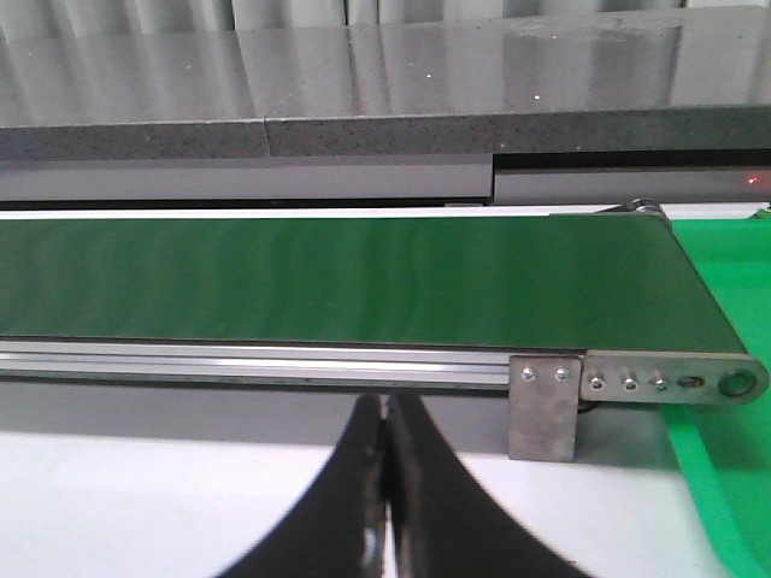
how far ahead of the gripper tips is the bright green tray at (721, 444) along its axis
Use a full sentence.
To be level with the bright green tray at (721, 444), the gripper must still advance 0.161 m.

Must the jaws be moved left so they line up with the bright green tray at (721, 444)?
no

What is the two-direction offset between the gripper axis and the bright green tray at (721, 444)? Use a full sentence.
To center the bright green tray at (721, 444) on the tool axis, the gripper moves 0.176 m to the right and 0.122 m down.

